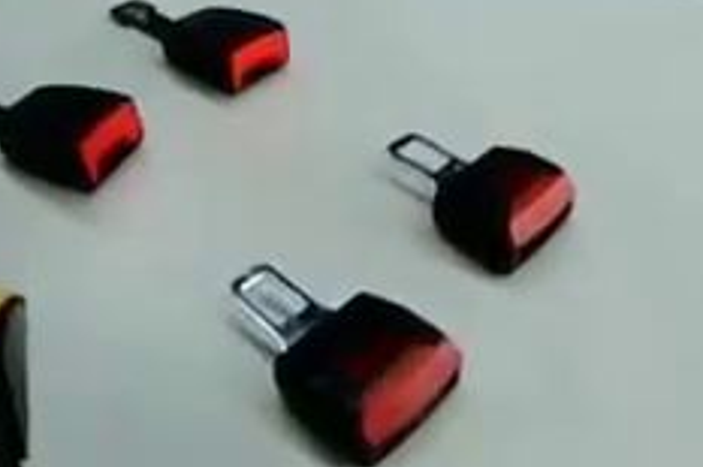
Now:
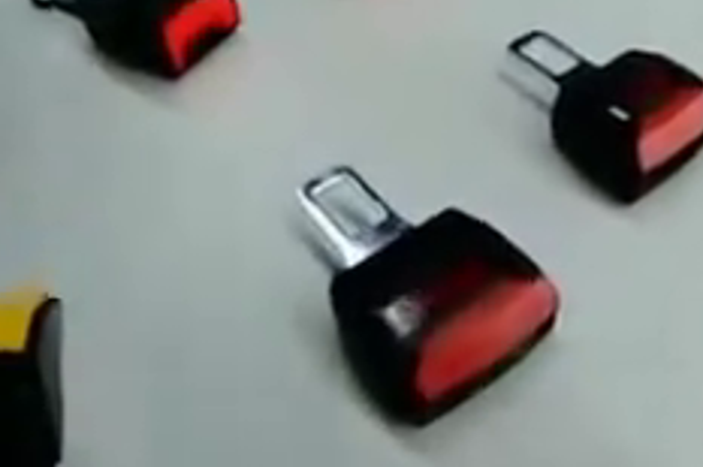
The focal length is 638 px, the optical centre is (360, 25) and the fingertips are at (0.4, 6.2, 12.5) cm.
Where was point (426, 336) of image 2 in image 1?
[362, 395]
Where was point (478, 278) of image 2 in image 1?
[392, 347]
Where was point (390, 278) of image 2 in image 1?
[321, 354]
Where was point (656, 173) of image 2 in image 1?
[526, 248]
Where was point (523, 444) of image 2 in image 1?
out of view
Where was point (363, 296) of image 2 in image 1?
[301, 371]
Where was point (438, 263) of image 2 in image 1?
[359, 338]
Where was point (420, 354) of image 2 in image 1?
[362, 410]
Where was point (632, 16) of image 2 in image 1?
[491, 112]
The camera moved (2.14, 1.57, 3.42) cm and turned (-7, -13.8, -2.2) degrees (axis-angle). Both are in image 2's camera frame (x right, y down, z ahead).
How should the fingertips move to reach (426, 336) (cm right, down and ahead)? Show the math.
Same point in image 1: (362, 395)
Lens distortion: too large to triangulate
Estimated depth ≈ 14.2 cm
Right of the camera ≈ 1.6 cm
Down from the camera ≈ 7.6 cm
From the fingertips = (right, down, depth) − fingertips = (1.6, 7.6, 14.2) − (0.4, 6.2, 12.5) = (1.2, 1.4, 1.7) cm
Would the fingertips close on that exact spot? no
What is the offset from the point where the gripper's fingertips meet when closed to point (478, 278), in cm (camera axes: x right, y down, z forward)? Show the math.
Same point in image 1: (392, 347)
Lens distortion: too large to triangulate
Estimated depth ≈ 15.3 cm
Right of the camera ≈ 3.0 cm
Down from the camera ≈ 6.5 cm
From the fingertips = (right, down, depth) − fingertips = (3.0, 6.5, 15.3) − (0.4, 6.2, 12.5) = (2.6, 0.3, 2.8) cm
Would the fingertips close on that exact spot? no
